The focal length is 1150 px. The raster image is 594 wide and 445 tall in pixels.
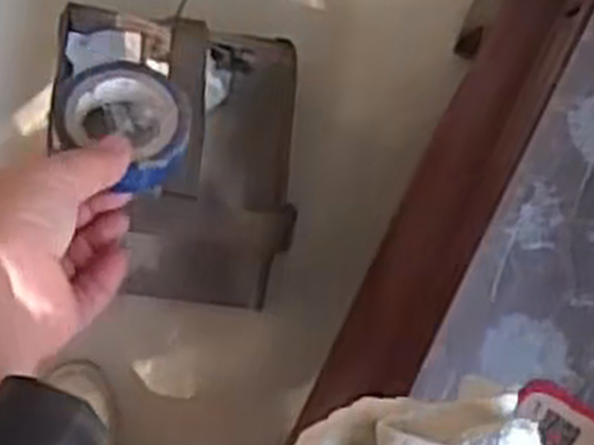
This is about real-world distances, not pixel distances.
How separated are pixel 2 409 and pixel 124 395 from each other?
836 millimetres

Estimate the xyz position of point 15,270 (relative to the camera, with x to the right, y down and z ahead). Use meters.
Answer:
(-0.101, 0.017, 0.418)

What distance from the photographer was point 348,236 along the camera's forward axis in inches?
48.65

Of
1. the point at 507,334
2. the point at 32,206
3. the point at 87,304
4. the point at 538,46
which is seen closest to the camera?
the point at 32,206

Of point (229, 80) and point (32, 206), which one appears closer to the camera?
point (32, 206)

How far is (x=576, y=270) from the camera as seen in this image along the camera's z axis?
80.5cm

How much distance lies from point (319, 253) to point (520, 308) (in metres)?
0.451

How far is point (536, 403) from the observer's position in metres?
0.808

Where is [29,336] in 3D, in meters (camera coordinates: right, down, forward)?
(-0.095, 0.041, 0.413)

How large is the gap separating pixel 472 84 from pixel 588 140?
241 mm

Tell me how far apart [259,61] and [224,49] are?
0.125ft

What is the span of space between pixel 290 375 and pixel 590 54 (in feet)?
1.779

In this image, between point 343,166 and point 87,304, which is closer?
point 87,304

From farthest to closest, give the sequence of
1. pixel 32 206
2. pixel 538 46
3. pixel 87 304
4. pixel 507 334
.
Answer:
pixel 538 46 → pixel 507 334 → pixel 87 304 → pixel 32 206

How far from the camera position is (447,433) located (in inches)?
16.28

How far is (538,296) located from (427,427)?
0.405 m

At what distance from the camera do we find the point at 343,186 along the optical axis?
48.39 inches

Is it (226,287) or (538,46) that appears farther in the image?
(226,287)

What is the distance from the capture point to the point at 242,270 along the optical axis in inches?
47.58

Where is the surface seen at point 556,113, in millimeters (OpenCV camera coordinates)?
(186, -78, 815)

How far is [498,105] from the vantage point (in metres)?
1.004

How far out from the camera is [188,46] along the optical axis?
106.5 cm

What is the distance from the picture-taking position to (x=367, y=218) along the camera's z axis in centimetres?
123.4
